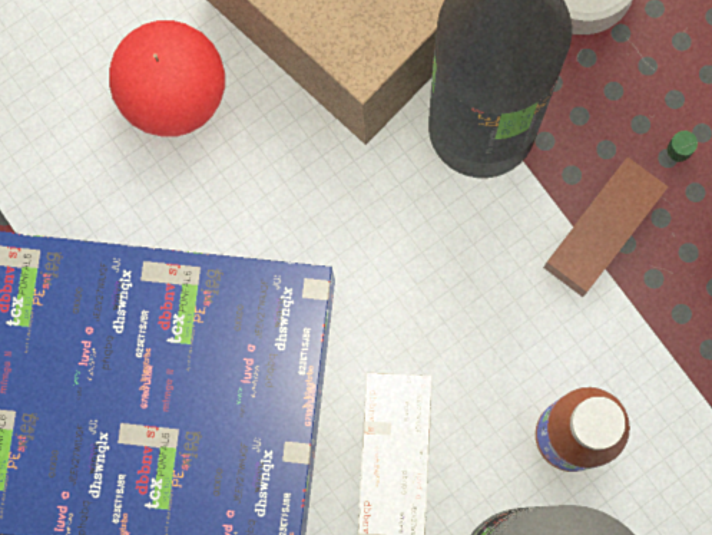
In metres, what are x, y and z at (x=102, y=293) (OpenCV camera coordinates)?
(-0.164, 0.017, 0.859)

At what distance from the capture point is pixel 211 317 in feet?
2.80

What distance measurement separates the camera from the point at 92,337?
854 mm

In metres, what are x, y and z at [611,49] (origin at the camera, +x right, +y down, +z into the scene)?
(0.180, -0.154, 0.936)

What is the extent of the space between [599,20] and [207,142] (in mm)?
284

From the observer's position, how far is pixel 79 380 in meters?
0.85

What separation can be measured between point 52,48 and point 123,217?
13.5cm

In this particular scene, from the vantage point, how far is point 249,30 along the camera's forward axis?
3.013ft

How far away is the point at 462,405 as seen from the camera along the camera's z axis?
892mm

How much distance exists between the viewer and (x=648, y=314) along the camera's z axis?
0.90 m

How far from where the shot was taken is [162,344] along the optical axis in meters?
0.85

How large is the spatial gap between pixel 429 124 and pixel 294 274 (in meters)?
0.15

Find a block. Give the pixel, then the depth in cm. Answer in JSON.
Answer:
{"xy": [605, 227], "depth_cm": 88.9}

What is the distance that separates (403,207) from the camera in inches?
36.15

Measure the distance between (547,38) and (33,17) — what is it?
413 millimetres
